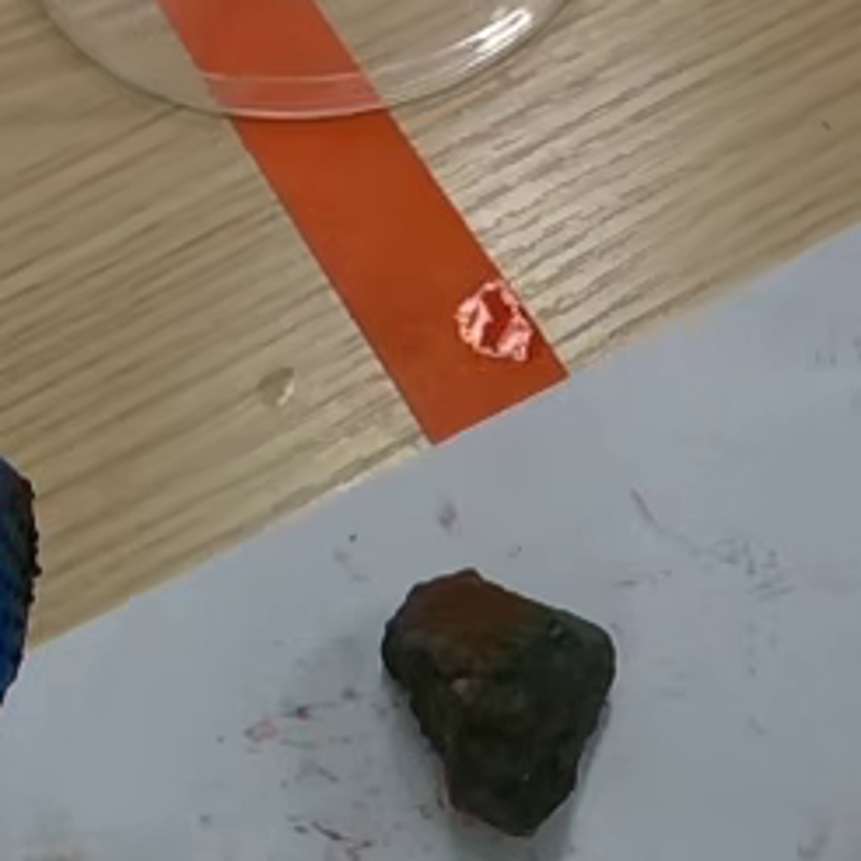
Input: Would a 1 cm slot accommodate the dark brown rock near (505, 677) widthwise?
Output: No.
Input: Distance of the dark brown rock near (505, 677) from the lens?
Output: 143 mm.
